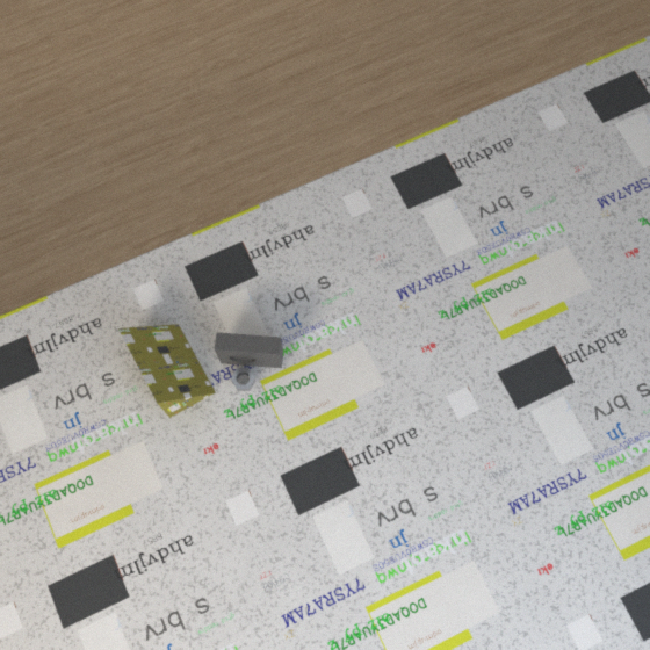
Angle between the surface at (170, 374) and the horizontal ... 54°
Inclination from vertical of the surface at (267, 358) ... 2°
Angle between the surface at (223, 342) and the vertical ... 90°
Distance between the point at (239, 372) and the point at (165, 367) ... 0.091 m
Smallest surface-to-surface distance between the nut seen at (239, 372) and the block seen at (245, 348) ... 0.006 m
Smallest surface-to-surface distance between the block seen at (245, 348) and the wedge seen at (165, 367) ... 0.022 m
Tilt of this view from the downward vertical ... 17°
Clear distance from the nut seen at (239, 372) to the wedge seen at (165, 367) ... 0.023 m
